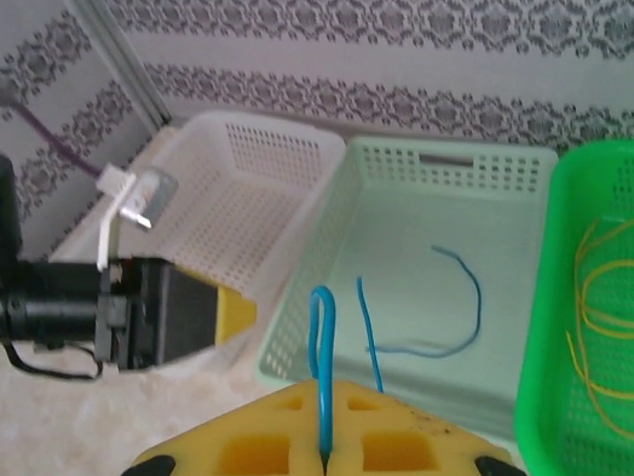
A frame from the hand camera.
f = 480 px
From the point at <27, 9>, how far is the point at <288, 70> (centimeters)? Approx. 39.7 cm
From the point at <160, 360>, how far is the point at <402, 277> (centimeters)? Approx. 35.4 cm
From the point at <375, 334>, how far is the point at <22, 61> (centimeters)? Approx. 65.4 cm
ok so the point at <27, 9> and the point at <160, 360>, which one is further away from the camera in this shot The point at <27, 9>
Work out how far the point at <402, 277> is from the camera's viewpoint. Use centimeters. Approx. 57.3 cm
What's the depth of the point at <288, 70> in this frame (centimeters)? Approx. 69.9 cm
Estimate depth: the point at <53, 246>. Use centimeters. Approx. 82.0 cm
